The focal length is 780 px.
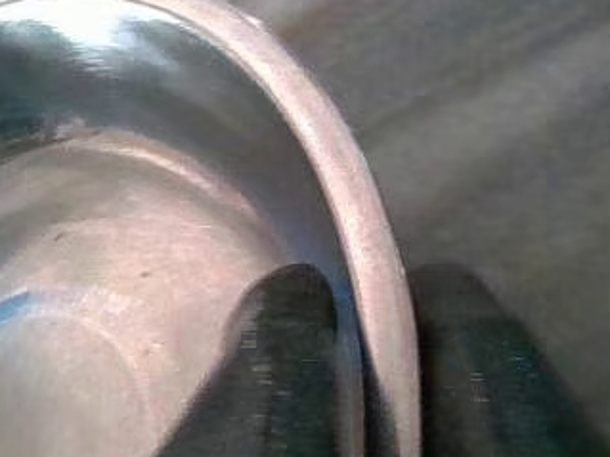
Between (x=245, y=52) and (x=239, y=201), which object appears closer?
(x=245, y=52)

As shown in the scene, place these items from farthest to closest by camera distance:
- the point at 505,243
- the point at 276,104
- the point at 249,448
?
the point at 505,243, the point at 276,104, the point at 249,448

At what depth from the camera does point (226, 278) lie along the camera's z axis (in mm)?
130

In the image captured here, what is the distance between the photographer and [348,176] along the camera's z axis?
83 mm

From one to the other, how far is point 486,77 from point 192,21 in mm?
53

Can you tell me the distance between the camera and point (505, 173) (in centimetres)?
12.1

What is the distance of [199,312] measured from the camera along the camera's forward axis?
130mm

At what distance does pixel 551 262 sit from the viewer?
0.360ft

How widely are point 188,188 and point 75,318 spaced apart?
3.3cm

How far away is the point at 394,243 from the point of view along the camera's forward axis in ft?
0.27

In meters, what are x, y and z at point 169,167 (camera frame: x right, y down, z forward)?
(-0.025, -0.011, 0.144)

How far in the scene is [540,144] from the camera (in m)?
0.12

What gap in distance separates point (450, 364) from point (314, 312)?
14mm

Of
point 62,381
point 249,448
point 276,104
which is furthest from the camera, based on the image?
point 62,381

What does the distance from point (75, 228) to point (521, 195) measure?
3.42 inches

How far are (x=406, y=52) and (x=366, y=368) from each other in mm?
88

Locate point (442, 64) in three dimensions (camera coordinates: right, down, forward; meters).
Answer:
(0.025, -0.030, 0.141)

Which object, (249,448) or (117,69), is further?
(117,69)

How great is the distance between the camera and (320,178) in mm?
85

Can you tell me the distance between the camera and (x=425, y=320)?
75 mm

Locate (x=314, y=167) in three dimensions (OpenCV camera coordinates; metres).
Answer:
(0.001, -0.007, 0.087)

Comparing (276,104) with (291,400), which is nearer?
(291,400)
